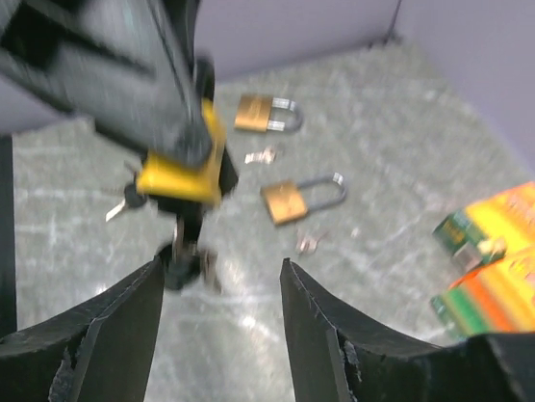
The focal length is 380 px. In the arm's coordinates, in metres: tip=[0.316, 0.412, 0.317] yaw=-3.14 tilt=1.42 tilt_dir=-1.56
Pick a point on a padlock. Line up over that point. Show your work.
Padlock: pixel (286, 203)
Spot straight below the gripper: (239, 386)
Gap right in the picture ≈ 0.062 m
Gap up in the picture ≈ 0.222 m
Picture right, in the arm's axes = (cos(yaw), sin(yaw)) = (cos(-3.14), sin(-3.14)) = (-1.000, -0.002)
Picture up, in the arm's axes = (-sin(yaw), cos(yaw)) = (0.002, -1.000)
Move = gap right · picture right + gap up · picture up = 0.062 · (-1.000, -0.002) + 0.222 · (0.002, -1.000) = (-0.062, -0.222) m
Target = tip + move = (0.316, 0.412) + (-0.062, -0.222) = (0.254, 0.190) m
Length of the move = √((-0.062)² + (-0.222)²) = 0.230 m
Already lined up (within 0.02 m)? 0.230 ≥ 0.02, so no
